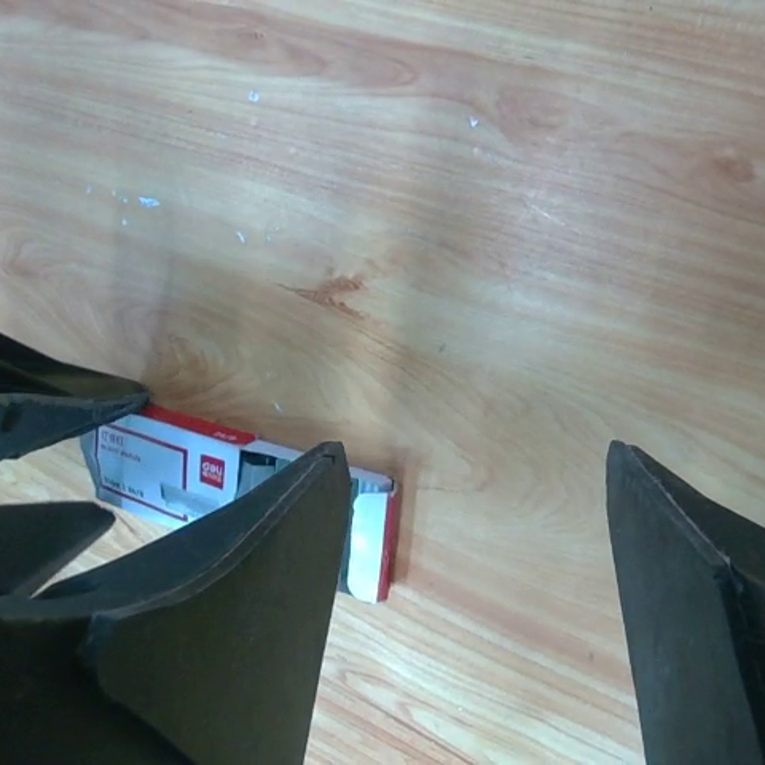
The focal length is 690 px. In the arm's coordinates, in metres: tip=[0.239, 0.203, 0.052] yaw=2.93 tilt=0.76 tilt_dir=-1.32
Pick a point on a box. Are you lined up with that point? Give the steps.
Box: pixel (168, 461)
Going straight down, the gripper lands at: (513, 416)
Error right in the image ~ -0.117 m
Error up in the image ~ -0.024 m
Image right, in the arm's axes = (cos(yaw), sin(yaw)) = (cos(2.93), sin(2.93)) = (-0.978, 0.210)
Image up, in the arm's axes = (-sin(yaw), cos(yaw)) = (-0.210, -0.978)
Move = error right * image right + error up * image up = -0.117 * (-0.978, 0.210) + (-0.024) * (-0.210, -0.978) = (0.119, -0.001) m
Target = tip + move = (0.239, 0.203) + (0.119, -0.001) = (0.358, 0.202) m
Distance to move = sqrt(0.119**2 + (-0.001)**2) = 0.119 m
Lined up (within 0.02 m)? 0.119 >= 0.02, so no
